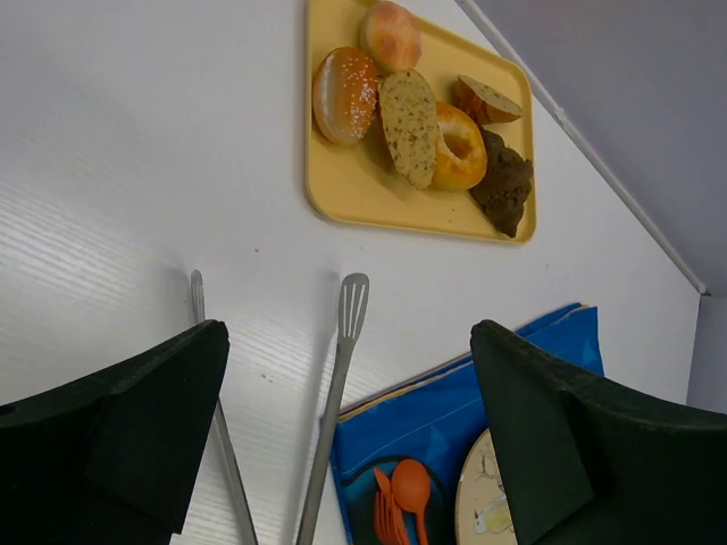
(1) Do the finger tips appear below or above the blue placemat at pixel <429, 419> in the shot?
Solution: Above.
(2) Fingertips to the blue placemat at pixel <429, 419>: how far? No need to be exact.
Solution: About 31 centimeters.
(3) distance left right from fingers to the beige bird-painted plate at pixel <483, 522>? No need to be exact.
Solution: Right by 12 centimeters.
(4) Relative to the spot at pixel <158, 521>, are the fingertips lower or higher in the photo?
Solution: Higher.
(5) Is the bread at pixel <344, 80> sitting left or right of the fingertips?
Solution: Left.
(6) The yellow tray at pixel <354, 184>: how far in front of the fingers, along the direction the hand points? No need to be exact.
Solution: About 24 centimeters.
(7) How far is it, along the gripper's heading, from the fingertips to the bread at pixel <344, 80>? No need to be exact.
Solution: About 26 centimeters.
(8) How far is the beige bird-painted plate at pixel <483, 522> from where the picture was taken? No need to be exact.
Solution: About 45 centimeters.
